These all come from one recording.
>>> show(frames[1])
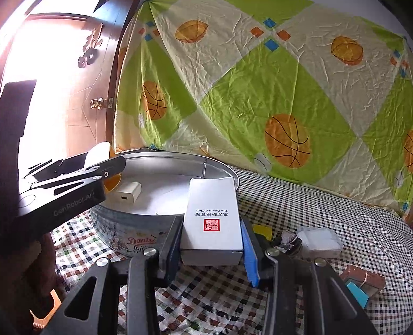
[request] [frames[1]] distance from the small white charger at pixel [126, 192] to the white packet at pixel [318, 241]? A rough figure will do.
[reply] 13 in.
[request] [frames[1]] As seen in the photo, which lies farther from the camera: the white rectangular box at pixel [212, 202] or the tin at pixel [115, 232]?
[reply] The tin.
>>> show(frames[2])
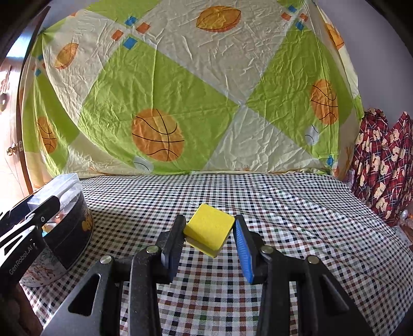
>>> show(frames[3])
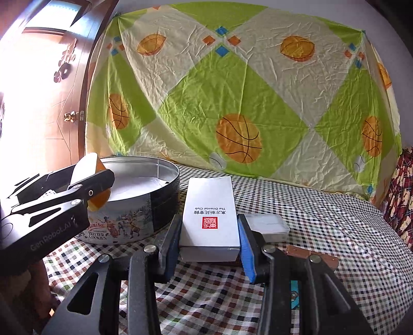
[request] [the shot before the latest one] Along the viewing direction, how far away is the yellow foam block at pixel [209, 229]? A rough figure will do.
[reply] 4 in.
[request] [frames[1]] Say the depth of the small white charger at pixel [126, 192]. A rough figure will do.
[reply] 10 in.
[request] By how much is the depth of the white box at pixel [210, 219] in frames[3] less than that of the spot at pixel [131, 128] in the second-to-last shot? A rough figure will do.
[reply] 12 in.
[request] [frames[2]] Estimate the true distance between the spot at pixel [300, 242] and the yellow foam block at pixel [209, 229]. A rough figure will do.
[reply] 7 in.
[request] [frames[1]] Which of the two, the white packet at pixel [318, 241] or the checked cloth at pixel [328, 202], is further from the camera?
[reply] The checked cloth.
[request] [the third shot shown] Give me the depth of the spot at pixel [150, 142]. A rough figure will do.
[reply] 23 in.
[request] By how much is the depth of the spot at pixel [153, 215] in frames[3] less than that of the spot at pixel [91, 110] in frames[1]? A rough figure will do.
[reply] 21 in.
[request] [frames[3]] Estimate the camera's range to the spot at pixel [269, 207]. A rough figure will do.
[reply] 13 in.
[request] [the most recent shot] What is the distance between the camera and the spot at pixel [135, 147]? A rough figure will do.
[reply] 23 in.
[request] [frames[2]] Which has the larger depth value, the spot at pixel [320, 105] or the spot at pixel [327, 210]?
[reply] The spot at pixel [320, 105].
